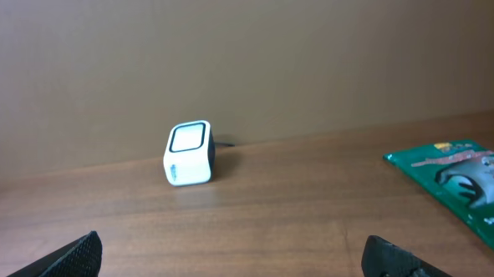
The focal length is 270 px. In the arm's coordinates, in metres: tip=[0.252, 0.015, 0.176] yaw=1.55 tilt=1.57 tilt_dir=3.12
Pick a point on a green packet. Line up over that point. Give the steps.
Green packet: pixel (460, 179)
Spot straight below the gripper: below the picture
Gap right in the picture ≈ 0.274 m
Gap up in the picture ≈ 0.241 m
Picture right, in the arm's axes = (cos(yaw), sin(yaw)) = (cos(1.55), sin(1.55)) = (0.021, 1.000)
Picture up, in the arm's axes = (-sin(yaw), cos(yaw)) = (-1.000, 0.021)
Move = gap right * picture right + gap up * picture up = 0.274 * (0.021, 1.000) + 0.241 * (-1.000, 0.021) = (-0.235, 0.279) m
Target = tip + move = (0.252, 0.015) + (-0.235, 0.279) = (0.017, 0.294) m
Length of the move = sqrt((-0.235)^2 + 0.279^2) = 0.365 m
Lined up to begin with (within 0.02 m)? 0.365 >= 0.02, so no
